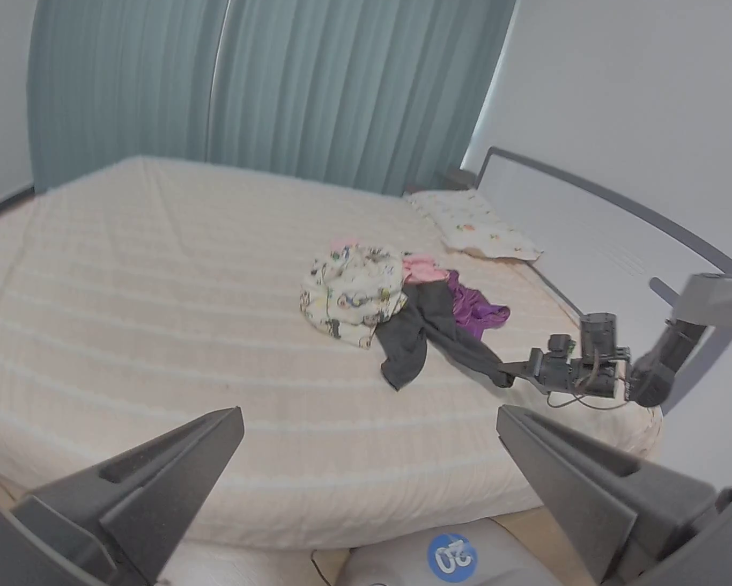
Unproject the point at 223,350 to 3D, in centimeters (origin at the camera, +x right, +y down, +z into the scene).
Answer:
(-23.3, 9.7, 42.5)

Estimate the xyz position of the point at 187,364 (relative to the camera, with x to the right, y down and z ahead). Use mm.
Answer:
(-276, 114, 382)

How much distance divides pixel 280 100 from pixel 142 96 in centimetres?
92.6

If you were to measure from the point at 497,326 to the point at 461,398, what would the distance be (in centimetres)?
30.6

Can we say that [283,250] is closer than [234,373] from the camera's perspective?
No

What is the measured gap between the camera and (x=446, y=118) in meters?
1.61

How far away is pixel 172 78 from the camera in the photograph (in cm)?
118.6

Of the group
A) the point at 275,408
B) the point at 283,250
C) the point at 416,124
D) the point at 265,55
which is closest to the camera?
the point at 275,408

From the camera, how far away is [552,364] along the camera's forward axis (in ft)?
1.29

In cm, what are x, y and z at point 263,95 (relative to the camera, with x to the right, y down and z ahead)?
(-62.0, -117.1, 136.7)

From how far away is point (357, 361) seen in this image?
0.49m

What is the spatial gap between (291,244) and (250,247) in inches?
4.77

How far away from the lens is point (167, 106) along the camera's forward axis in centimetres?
128.0

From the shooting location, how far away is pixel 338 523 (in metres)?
0.31

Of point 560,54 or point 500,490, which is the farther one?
point 560,54

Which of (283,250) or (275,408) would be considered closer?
(275,408)

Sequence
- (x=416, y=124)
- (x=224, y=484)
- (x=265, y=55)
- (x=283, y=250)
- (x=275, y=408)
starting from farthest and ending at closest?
(x=416, y=124) → (x=265, y=55) → (x=283, y=250) → (x=275, y=408) → (x=224, y=484)

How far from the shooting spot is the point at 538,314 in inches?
32.08

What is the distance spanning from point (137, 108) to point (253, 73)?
2.694ft

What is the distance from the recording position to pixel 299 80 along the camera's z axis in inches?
53.12

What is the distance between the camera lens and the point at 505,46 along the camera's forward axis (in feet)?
4.21

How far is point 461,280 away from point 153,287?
827mm

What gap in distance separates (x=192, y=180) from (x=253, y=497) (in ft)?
3.97
